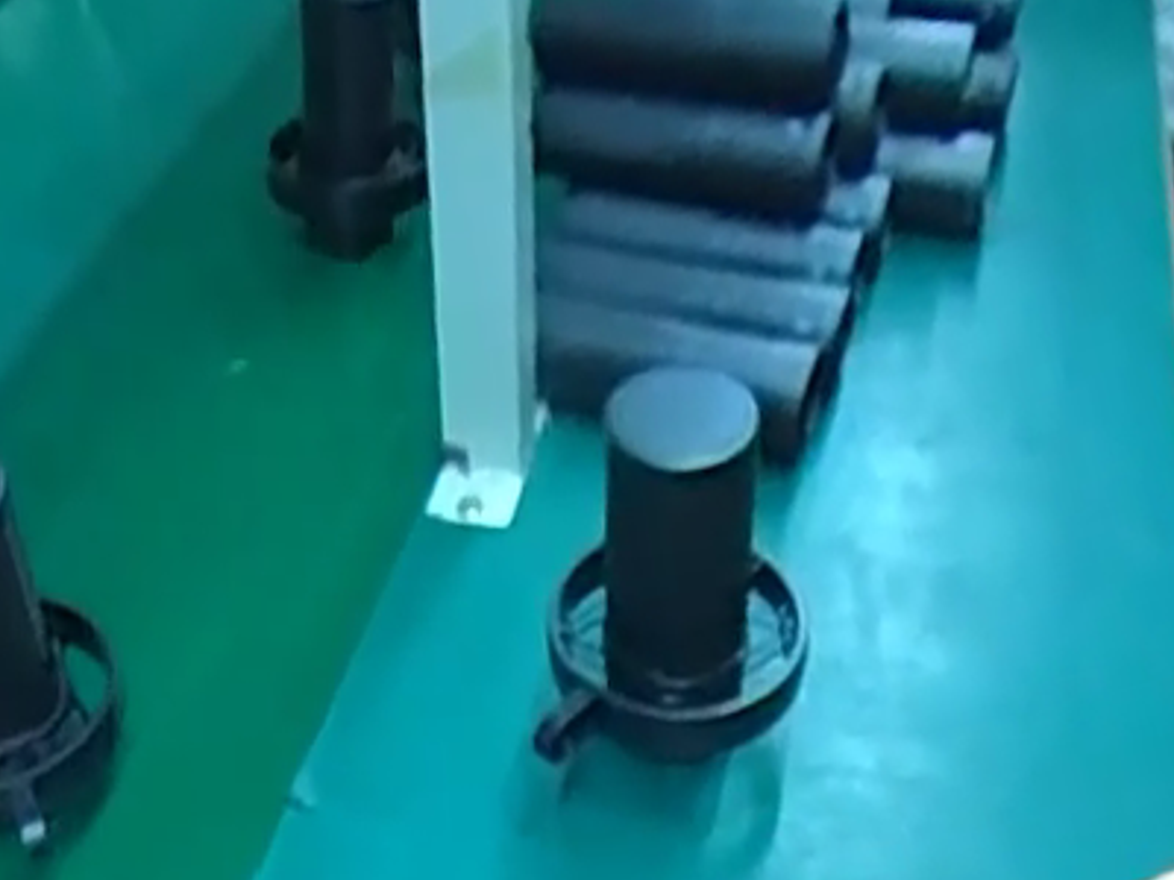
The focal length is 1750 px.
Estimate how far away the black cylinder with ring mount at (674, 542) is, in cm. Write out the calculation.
Edges: (713, 370), (658, 761)
Physical span ≈ 15.0 cm
Span in pixels = √((713 − 658)² + (761 − 370)²) = 395 px
Depth = focal length × physical span / span in pixels = 1750 × 15.0 / 395 = 66.5 cm
